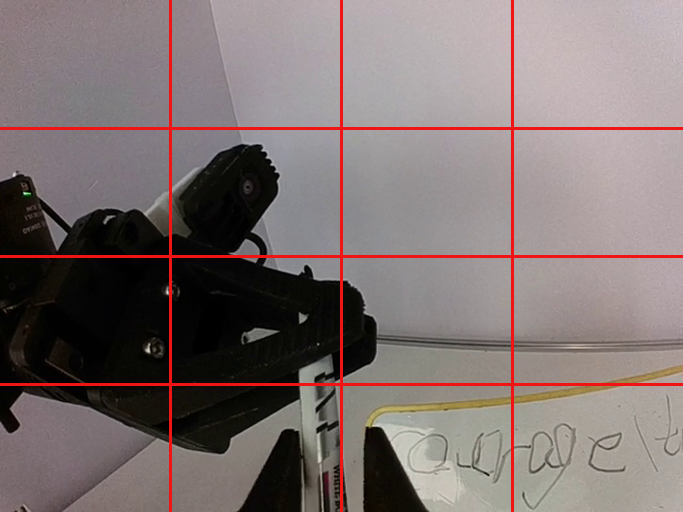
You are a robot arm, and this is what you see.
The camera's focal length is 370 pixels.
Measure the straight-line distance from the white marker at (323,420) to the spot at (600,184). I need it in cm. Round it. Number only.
59
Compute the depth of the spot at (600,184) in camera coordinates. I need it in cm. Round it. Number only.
47
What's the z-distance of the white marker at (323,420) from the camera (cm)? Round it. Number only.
9
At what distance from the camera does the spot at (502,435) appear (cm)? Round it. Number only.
24
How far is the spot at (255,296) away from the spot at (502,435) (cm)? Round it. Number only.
24
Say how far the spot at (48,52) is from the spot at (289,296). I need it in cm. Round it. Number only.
67
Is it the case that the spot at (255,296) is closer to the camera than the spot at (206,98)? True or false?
true
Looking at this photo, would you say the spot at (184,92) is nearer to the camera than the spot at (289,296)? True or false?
false
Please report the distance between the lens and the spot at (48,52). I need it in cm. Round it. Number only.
43
